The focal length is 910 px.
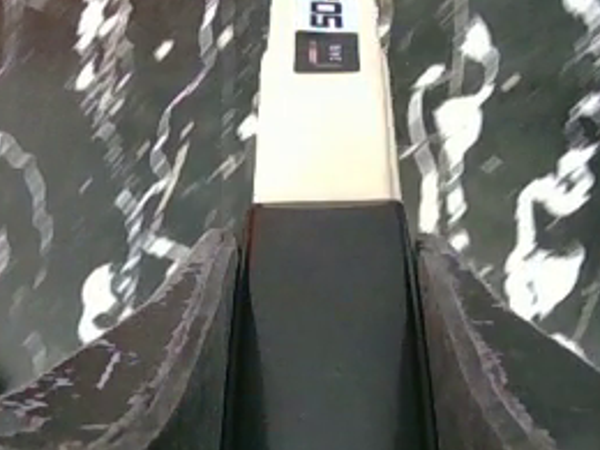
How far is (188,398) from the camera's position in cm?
9.7

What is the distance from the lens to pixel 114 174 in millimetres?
364

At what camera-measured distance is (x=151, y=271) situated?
1.177 feet

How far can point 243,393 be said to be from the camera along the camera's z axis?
127mm

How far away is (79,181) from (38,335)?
66 mm

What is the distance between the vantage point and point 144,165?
0.359 meters

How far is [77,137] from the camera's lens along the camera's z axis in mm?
370

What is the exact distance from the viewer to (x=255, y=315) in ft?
0.437

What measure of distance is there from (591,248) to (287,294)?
0.191 metres

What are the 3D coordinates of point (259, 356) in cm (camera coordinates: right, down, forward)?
(-0.6, 1.8, 13.0)

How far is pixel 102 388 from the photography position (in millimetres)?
87

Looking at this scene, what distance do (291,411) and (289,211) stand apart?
0.104ft

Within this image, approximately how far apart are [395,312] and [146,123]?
244 mm

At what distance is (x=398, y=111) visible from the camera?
32.1 cm

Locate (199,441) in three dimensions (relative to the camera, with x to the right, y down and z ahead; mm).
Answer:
(-12, 25, 108)

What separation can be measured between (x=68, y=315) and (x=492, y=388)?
308mm

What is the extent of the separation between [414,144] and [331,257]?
189 millimetres

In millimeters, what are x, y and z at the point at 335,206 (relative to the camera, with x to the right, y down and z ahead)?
(6, -3, 142)
